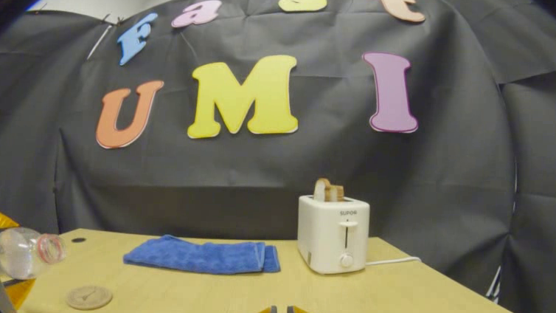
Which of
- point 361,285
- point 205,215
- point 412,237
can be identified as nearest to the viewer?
point 361,285

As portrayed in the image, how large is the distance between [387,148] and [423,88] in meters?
0.27

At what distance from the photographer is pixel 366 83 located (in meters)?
0.69

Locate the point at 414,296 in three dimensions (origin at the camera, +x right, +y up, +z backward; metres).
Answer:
(0.235, -0.244, -0.293)

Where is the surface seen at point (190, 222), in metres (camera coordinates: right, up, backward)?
(-0.289, -0.232, -0.734)

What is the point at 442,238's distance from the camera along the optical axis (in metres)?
0.58

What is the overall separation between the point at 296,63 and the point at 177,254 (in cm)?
71.8

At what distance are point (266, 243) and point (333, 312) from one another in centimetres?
41.4

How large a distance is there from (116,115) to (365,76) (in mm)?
907

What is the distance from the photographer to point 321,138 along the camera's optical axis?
0.69 metres

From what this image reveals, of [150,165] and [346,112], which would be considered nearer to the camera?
[346,112]

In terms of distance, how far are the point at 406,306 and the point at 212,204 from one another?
619 mm

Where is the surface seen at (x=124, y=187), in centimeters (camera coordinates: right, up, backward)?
(-56.0, -8.8, -76.0)

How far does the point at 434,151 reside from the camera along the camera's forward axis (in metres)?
0.63

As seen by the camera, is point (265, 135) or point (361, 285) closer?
point (361, 285)

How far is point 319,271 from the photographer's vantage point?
0.42 meters

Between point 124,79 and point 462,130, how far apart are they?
1270 millimetres

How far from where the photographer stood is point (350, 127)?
682mm

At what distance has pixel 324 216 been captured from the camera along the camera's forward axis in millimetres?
436

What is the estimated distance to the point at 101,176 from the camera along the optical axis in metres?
0.77

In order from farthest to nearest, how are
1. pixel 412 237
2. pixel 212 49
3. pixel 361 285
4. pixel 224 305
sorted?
pixel 212 49
pixel 412 237
pixel 361 285
pixel 224 305

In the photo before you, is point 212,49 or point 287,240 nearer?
point 287,240

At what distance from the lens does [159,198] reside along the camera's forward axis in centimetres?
74.5
